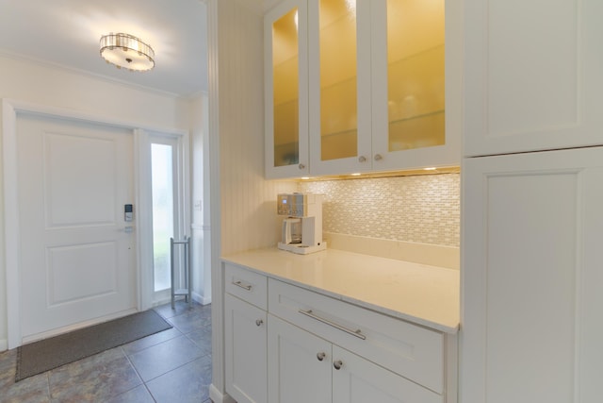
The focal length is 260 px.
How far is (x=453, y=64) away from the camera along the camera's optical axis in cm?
97

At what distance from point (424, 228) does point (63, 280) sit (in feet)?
10.1

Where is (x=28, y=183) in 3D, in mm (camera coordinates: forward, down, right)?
(2236, -152, -2310)

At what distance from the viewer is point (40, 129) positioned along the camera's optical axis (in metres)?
2.30

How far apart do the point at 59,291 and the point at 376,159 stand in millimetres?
2998

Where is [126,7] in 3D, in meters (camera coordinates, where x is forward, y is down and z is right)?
(1.60, -1.17, -1.06)

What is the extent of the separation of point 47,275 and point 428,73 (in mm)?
3274

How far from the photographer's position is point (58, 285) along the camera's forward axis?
2406 mm

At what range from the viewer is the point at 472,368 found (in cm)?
70

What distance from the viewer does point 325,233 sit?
5.95 feet

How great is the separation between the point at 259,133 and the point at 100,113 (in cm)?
186

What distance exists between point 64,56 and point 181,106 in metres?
1.05

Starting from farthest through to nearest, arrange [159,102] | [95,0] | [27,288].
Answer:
[159,102] → [27,288] → [95,0]

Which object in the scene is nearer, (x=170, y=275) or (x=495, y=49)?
(x=495, y=49)

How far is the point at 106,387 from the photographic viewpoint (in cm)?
174

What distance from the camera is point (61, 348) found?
2.16m

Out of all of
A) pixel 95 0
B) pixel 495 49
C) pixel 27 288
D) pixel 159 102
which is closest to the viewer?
pixel 495 49

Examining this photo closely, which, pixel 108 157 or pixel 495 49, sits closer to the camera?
pixel 495 49

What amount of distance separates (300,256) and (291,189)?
56cm

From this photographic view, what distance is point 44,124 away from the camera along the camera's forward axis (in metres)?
2.31

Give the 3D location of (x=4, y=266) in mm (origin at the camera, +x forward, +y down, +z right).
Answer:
(2109, 519, -2375)

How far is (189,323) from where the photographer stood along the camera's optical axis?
2.60m

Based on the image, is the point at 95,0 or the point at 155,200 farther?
the point at 155,200
